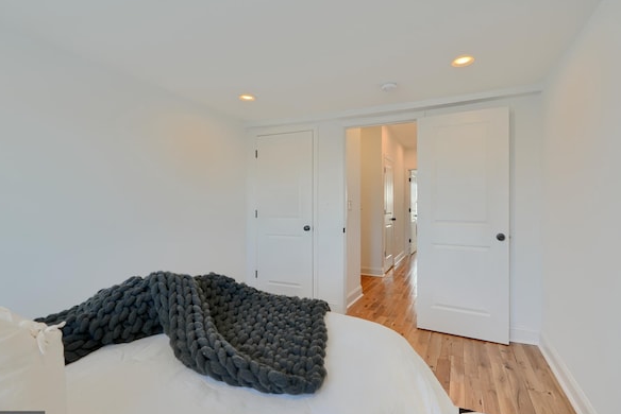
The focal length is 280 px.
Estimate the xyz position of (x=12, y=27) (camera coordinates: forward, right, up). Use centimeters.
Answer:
(157, -165, 100)

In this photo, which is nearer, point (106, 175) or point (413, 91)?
point (106, 175)

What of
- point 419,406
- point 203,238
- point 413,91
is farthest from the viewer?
point 203,238

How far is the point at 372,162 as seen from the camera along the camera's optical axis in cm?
459

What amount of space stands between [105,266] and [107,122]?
103 cm

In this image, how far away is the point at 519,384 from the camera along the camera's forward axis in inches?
71.9

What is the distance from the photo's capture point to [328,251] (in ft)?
10.2

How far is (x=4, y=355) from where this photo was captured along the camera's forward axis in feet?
1.71

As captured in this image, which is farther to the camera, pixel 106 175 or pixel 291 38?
pixel 106 175

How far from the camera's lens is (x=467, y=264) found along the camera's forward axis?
249cm

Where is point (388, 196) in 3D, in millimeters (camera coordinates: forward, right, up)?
(5011, 1390, 179)

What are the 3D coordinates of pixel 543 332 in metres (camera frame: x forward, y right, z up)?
(2.22, 1.85, -1.00)

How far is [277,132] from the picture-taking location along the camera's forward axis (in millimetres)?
3288

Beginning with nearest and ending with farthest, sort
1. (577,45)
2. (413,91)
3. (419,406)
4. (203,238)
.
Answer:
(419,406) → (577,45) → (413,91) → (203,238)

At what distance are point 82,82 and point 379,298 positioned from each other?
3.53 m

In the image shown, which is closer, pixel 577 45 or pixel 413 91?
pixel 577 45

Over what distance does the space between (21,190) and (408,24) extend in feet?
7.76

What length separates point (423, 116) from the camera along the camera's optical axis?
8.86 feet

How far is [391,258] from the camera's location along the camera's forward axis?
5242mm

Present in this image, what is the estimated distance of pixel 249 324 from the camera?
3.55 feet

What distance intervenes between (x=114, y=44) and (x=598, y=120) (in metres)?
2.72

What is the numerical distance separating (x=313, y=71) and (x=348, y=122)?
102 centimetres

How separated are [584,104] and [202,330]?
2197 mm
